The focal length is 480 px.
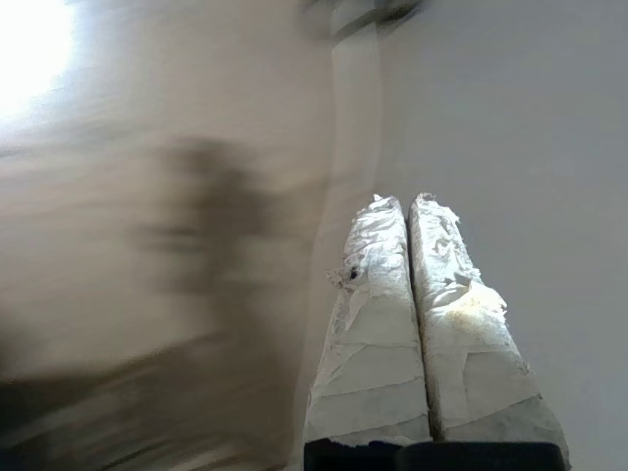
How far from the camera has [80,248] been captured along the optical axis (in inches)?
25.27

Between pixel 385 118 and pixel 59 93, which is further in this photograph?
pixel 385 118

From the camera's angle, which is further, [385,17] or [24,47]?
[385,17]

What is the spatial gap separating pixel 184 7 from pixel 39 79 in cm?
18.9

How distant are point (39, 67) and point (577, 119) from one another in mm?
592

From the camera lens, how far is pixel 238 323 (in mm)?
762

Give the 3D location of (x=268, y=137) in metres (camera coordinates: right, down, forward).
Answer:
(-0.063, -0.141, 0.705)

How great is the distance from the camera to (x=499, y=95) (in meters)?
0.565

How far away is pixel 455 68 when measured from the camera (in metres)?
0.637

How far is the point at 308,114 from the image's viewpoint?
720 mm

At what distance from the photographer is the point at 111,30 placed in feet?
1.950

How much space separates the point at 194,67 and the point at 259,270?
0.988 ft

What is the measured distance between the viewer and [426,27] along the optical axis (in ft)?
2.298

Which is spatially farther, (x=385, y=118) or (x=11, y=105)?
(x=385, y=118)

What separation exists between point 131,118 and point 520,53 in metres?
0.479

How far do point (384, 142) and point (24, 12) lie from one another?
488 millimetres

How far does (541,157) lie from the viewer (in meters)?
0.506

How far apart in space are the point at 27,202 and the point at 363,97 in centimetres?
47.3

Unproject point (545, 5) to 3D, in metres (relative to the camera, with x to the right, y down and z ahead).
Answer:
(0.258, -0.258, 0.514)

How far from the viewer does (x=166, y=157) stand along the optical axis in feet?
2.152

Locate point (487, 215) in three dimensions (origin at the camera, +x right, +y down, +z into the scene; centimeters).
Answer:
(21.3, -2.4, 57.2)
